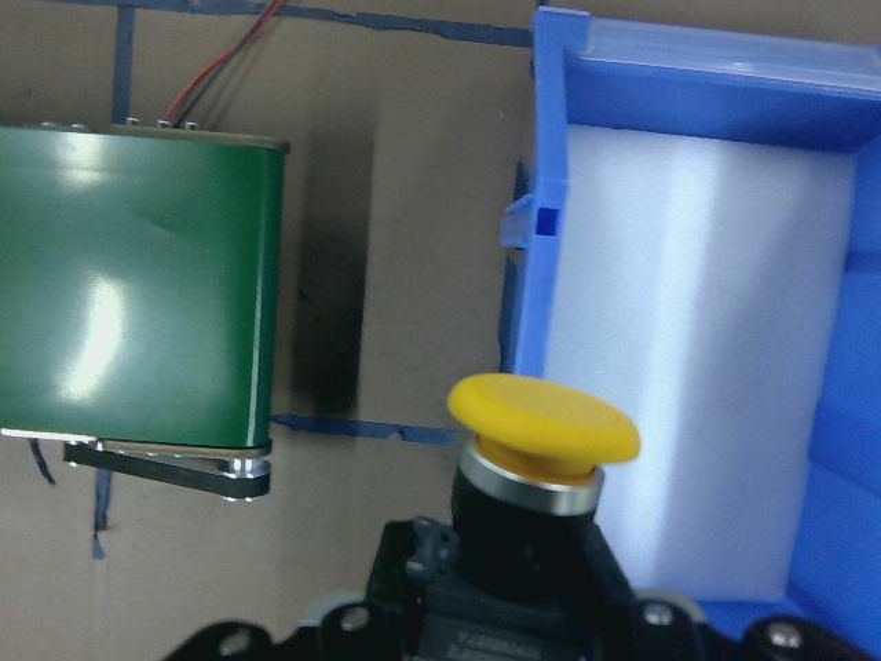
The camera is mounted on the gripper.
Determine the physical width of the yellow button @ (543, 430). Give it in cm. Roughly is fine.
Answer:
4
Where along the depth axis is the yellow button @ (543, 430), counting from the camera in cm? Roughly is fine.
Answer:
14
